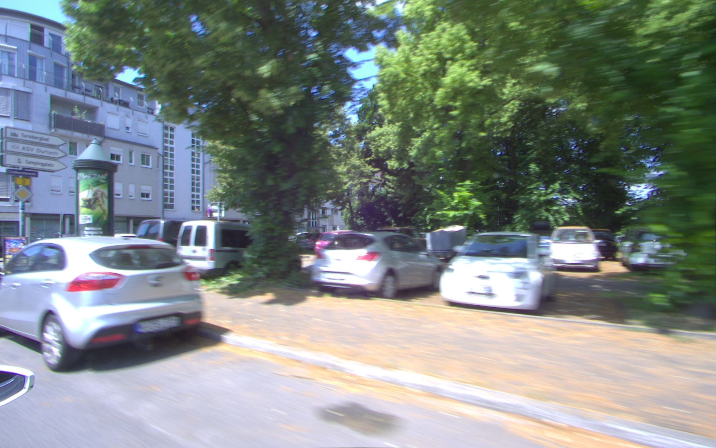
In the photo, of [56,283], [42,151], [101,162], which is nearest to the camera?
[56,283]

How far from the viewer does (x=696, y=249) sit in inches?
213

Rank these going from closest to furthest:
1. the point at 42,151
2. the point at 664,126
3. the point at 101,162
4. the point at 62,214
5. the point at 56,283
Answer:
the point at 56,283 → the point at 664,126 → the point at 42,151 → the point at 101,162 → the point at 62,214

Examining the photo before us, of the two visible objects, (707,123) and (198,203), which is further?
(198,203)

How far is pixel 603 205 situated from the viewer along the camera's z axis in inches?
1226

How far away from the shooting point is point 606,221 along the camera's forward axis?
30977 mm

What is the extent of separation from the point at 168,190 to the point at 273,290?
31.7 m

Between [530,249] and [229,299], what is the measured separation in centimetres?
656

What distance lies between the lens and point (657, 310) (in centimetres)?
644

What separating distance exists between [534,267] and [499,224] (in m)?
29.9

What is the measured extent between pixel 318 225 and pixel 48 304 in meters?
51.8

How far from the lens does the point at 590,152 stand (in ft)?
104

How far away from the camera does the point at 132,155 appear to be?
3187 cm

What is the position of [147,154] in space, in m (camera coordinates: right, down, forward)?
(-18.86, -6.55, 32.72)

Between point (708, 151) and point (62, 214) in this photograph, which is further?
point (62, 214)

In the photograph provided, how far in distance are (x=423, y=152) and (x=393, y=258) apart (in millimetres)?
15480

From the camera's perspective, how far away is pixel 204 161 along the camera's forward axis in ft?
125

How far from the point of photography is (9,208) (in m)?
25.1

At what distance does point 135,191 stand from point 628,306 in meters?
35.1

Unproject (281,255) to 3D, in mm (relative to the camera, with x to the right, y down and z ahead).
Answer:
(-2069, 641, 9854)

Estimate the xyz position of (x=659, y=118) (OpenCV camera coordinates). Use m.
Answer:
(4.51, -1.62, 5.48)

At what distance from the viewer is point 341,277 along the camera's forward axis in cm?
756
